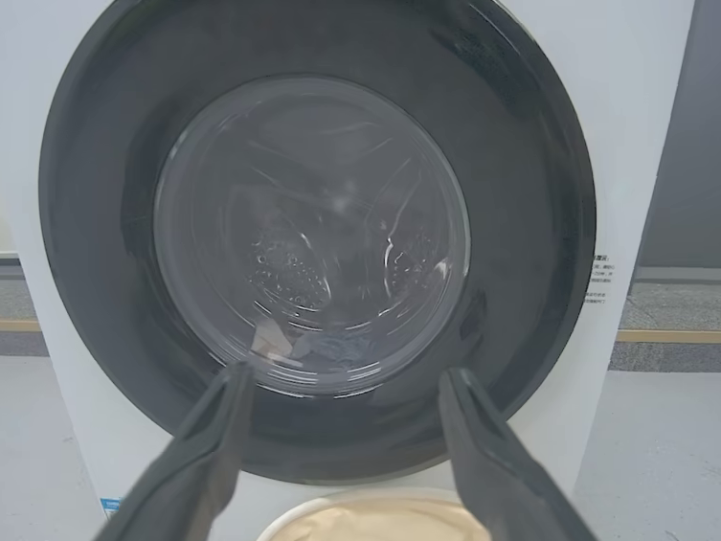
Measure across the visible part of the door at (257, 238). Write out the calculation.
Real span ≈ 47.9 cm
Opposite edges: (45, 238), (594, 238)
Span in the image = 594 - 45 = 549 px
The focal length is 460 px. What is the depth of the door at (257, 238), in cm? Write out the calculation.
Depth = focal length * real span / span in the image = 460 * 47.9 / 549 = 40.1 cm
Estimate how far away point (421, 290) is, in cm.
46.6
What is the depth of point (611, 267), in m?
0.424
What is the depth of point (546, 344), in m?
0.418
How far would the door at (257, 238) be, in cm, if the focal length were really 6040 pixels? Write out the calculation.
Depth = focal length * real span / span in the image = 6040 * 47.9 / 549 = 527.0 cm
